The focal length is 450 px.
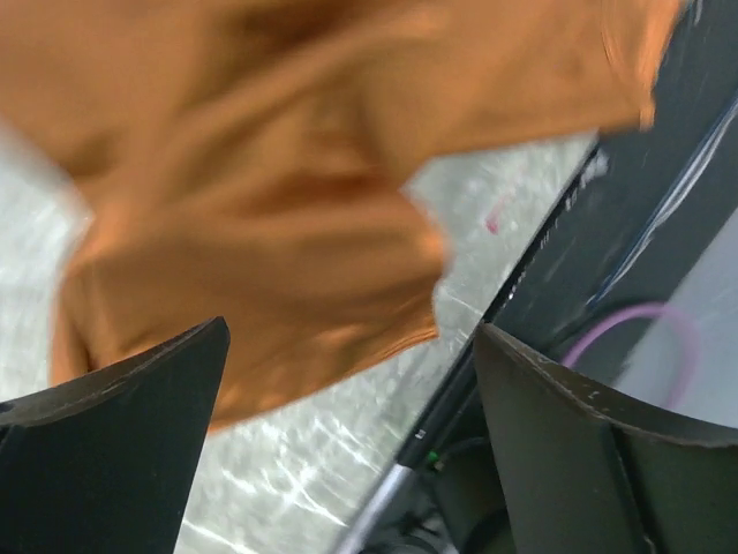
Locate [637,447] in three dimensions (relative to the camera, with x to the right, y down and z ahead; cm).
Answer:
(3.6, 2.3, 6.0)

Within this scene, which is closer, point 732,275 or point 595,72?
point 595,72

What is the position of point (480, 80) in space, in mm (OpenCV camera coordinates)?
(58, -103, 232)

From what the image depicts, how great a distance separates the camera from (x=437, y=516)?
32.8 cm

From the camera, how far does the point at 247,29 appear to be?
0.650 ft

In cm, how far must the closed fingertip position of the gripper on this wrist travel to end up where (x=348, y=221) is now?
9.4

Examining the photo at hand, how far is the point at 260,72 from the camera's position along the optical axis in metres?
0.21

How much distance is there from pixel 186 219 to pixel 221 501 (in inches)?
7.45

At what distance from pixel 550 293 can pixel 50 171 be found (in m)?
0.28

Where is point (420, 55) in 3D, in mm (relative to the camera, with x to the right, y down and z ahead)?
(26, -110, 221)

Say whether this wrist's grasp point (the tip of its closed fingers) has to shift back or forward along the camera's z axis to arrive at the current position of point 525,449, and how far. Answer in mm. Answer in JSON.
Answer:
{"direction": "back", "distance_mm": 46}

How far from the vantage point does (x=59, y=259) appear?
0.21 metres

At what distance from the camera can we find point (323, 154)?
228 mm

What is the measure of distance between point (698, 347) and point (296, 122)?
1.110 ft

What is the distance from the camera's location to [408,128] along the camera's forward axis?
23.2 centimetres

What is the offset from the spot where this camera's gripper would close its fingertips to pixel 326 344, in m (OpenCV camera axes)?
(-0.017, 0.019, 0.109)

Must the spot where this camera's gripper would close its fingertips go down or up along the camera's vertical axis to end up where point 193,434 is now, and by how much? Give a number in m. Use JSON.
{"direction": "down", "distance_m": 0.024}

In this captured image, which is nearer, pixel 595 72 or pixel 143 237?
pixel 143 237

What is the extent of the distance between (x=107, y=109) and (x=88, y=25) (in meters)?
0.03

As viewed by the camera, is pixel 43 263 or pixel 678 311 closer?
pixel 43 263

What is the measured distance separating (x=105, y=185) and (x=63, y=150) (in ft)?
0.07

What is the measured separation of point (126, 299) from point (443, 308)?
6.95 inches

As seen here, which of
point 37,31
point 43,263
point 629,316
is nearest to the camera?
point 37,31

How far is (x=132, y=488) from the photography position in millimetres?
92

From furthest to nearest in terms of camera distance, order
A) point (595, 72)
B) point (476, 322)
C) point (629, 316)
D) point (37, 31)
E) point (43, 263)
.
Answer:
point (629, 316), point (476, 322), point (595, 72), point (43, 263), point (37, 31)

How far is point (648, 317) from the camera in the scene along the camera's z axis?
31.6 cm

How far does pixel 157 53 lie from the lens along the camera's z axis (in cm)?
19.4
